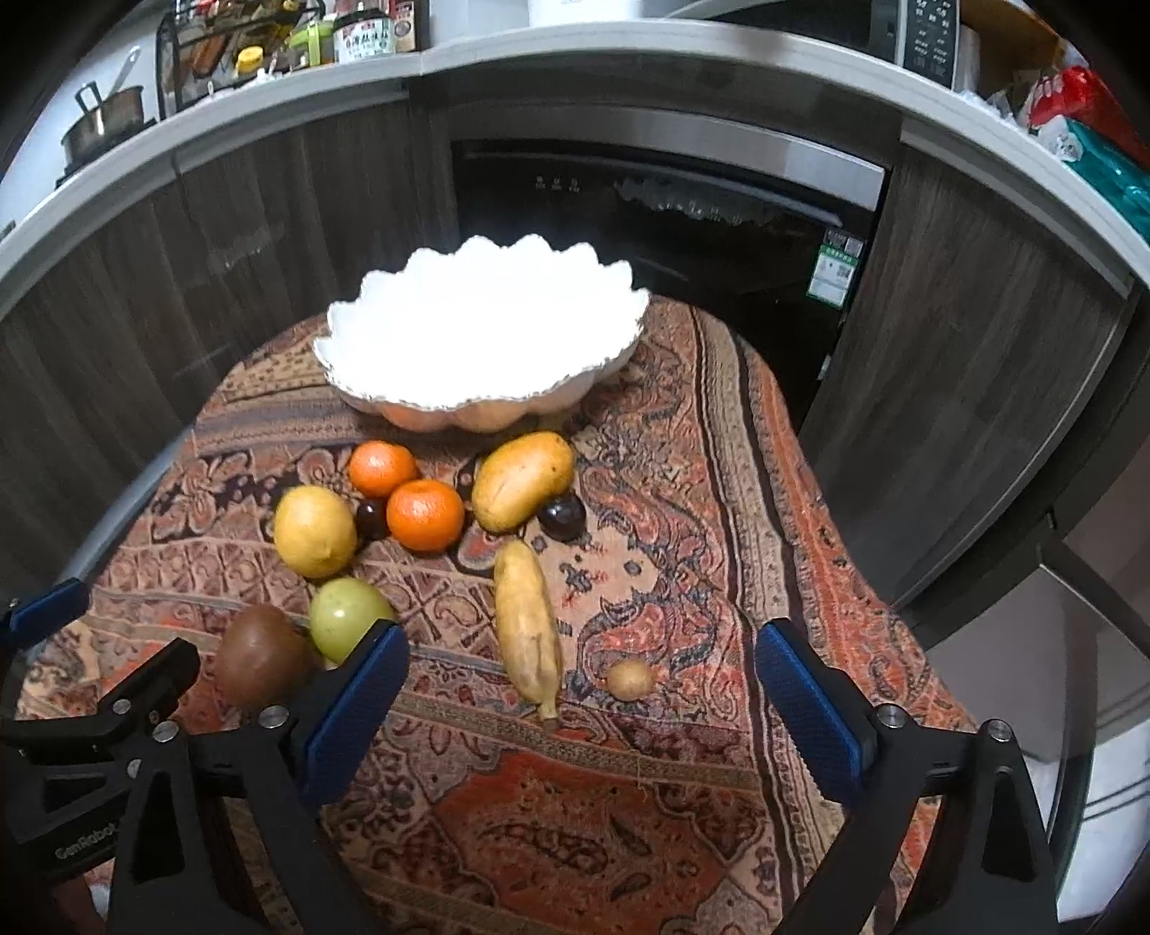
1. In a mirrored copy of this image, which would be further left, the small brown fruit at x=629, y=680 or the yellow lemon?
the small brown fruit
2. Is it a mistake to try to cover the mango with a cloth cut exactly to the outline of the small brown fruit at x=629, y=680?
yes
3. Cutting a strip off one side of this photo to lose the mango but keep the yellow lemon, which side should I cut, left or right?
right
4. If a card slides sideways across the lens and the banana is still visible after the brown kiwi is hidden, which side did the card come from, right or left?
left
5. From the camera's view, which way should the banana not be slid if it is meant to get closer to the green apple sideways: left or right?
right
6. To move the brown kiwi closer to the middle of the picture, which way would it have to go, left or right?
right
